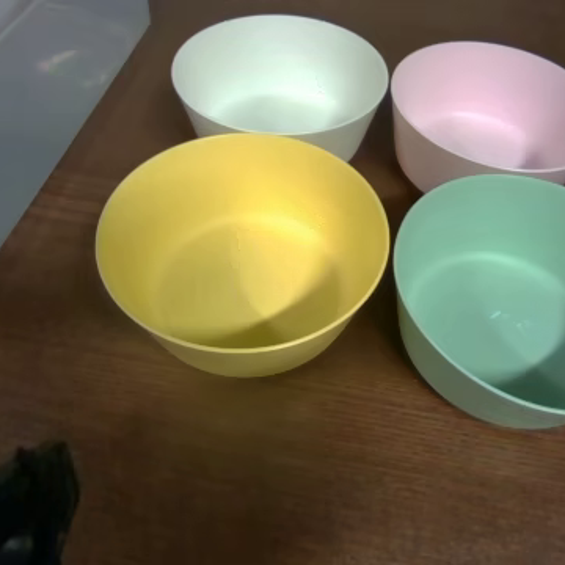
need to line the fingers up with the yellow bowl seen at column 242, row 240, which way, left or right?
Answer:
left
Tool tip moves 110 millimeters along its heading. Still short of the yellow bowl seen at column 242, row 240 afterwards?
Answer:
yes
